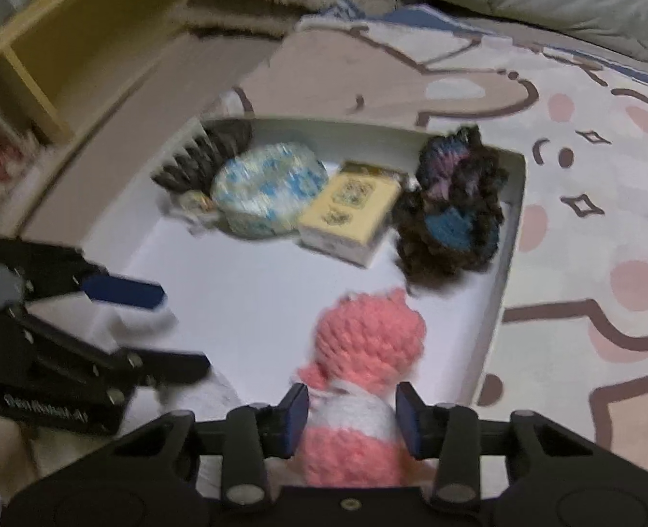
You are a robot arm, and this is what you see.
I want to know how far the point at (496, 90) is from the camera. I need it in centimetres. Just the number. 32.3
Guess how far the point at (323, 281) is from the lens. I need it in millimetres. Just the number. 246
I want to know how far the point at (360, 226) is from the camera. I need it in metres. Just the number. 0.232
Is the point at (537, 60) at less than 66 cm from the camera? yep
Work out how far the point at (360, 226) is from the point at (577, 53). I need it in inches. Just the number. 16.9
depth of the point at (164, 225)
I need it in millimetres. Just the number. 331
